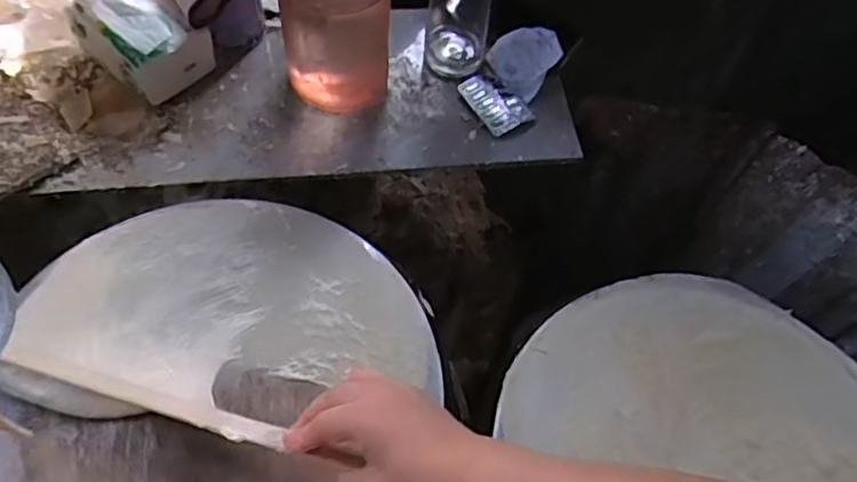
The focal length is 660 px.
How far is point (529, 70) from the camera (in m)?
0.71
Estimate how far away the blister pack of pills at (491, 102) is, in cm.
71.6
